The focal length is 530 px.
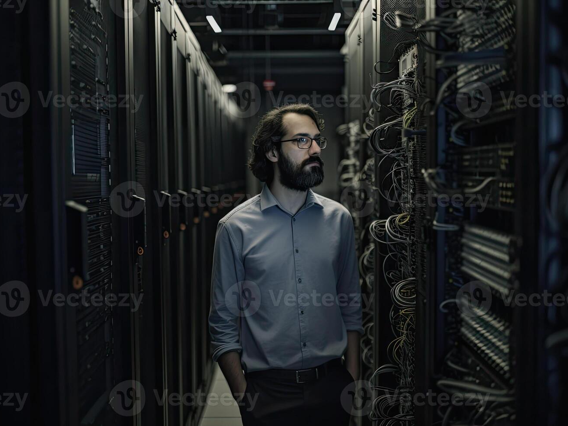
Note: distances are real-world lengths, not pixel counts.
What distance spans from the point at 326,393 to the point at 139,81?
1.43m

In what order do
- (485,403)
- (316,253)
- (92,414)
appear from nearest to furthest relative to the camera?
(485,403) < (92,414) < (316,253)

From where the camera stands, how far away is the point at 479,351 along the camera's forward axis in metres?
1.35

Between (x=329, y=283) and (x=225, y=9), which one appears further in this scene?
(x=225, y=9)

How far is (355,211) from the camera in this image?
3266 millimetres

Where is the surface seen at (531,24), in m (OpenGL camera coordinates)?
(0.48, 0.36, -1.02)

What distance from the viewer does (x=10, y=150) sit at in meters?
1.21

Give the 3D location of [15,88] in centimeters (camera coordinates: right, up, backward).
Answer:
(-61, 28, -118)

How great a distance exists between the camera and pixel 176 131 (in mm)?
2764

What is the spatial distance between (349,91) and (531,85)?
2.66 m

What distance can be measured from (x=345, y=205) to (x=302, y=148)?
2.04 meters

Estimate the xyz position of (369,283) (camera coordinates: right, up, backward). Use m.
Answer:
(0.46, -0.38, -2.83)

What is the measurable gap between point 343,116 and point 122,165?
7.27m

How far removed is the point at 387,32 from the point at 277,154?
2.54ft

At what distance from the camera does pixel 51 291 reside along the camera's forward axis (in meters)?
1.20

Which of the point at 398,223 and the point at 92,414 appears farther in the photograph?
the point at 398,223

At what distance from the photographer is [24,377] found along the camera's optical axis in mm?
1246

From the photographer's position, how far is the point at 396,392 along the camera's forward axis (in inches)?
90.6

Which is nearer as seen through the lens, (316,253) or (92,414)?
(92,414)

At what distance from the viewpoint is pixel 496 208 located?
1.26 meters

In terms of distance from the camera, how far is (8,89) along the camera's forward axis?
119 centimetres

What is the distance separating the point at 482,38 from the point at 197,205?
8.46 ft

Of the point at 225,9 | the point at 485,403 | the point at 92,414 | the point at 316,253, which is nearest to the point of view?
the point at 485,403
